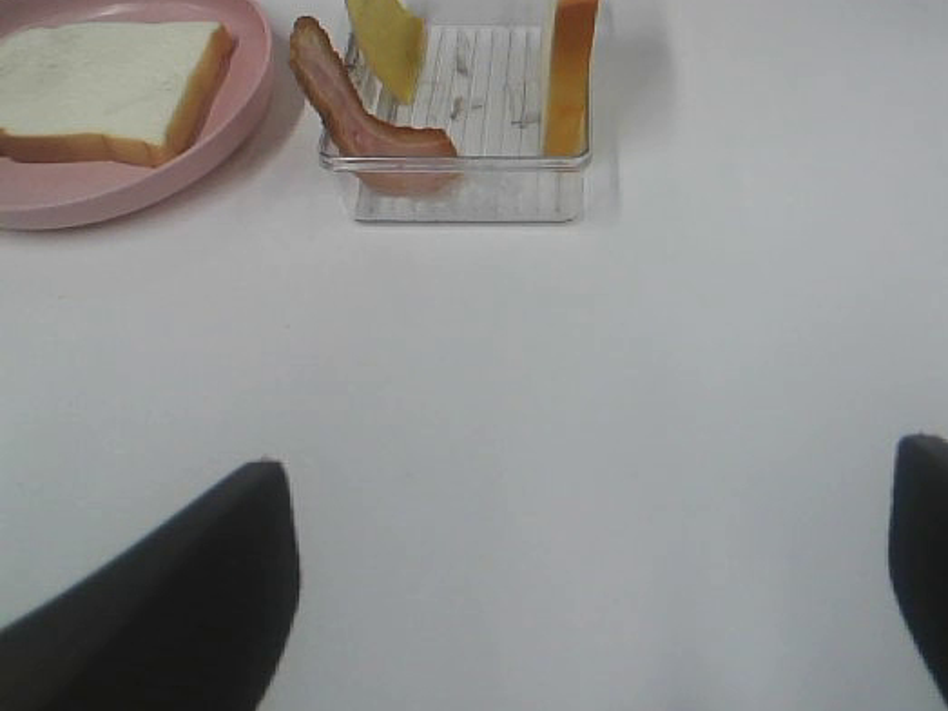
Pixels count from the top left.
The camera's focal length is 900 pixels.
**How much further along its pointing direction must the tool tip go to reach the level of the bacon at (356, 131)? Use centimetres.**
34.9 centimetres.

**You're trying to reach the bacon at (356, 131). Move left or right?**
Left.

